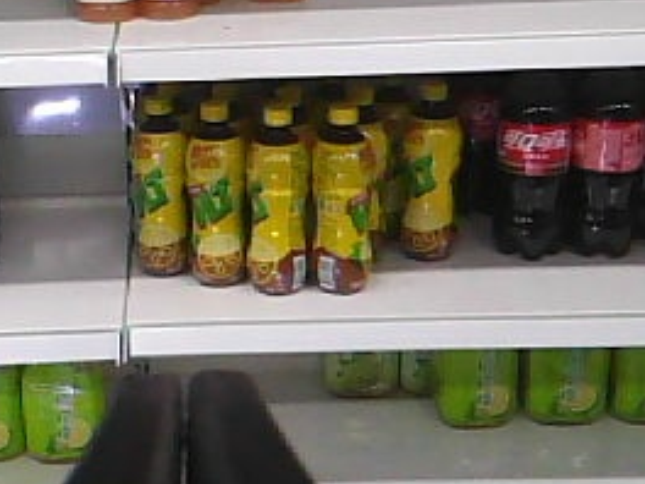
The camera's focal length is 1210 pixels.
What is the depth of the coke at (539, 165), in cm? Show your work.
Physical size ~ 7.5 cm
Opposite edges: (496, 164), (567, 167)
Apparent size = sqrt((567 - 496)**2 + (167 - 164)**2) = 71 px
Distance from the camera = focal length * physical size / apparent size = 1210 * 7.5 / 71 = 127.8 cm
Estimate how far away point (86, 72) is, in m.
1.141
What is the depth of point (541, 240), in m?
1.352
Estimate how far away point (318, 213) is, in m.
1.278
